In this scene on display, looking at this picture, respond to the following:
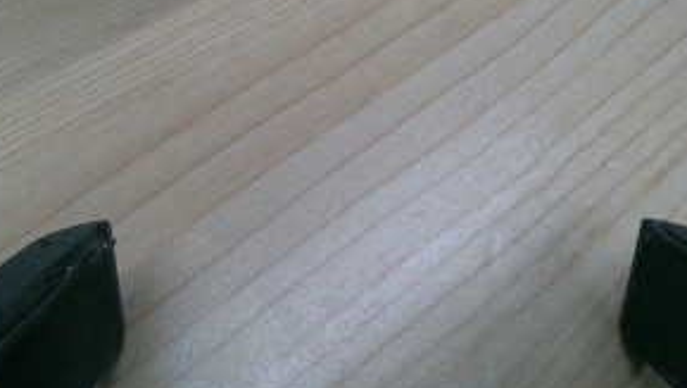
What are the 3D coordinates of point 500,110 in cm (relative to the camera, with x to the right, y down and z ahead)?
(3.6, -1.9, 12.1)

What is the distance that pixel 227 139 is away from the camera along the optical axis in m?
0.12

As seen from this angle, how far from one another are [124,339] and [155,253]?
18 mm

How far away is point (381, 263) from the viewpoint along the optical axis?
10.3 centimetres

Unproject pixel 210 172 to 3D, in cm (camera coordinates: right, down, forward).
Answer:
(-2.9, -0.5, 11.2)

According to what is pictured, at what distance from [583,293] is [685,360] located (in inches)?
1.04

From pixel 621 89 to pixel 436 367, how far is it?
0.264 ft

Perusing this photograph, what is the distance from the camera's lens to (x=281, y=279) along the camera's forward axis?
0.10 m

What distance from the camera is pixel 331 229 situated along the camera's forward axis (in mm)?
107

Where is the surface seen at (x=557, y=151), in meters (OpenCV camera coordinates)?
(0.047, -0.009, 0.117)

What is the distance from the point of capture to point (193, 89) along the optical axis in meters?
0.12

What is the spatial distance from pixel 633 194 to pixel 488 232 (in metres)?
0.03

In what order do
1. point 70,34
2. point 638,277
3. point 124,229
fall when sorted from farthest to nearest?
point 70,34 > point 124,229 > point 638,277

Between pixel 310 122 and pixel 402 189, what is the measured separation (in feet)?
0.09

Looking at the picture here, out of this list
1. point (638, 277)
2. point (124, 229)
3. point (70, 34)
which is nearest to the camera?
point (638, 277)

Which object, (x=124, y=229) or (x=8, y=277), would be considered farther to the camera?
(x=124, y=229)

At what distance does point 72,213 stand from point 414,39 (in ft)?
0.29

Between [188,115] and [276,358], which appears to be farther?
[188,115]

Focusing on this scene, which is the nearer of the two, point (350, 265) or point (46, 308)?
point (46, 308)

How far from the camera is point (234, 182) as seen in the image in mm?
111

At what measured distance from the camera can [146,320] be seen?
0.10m

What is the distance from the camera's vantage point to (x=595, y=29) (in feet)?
0.44

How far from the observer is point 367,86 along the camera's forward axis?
12.4 cm
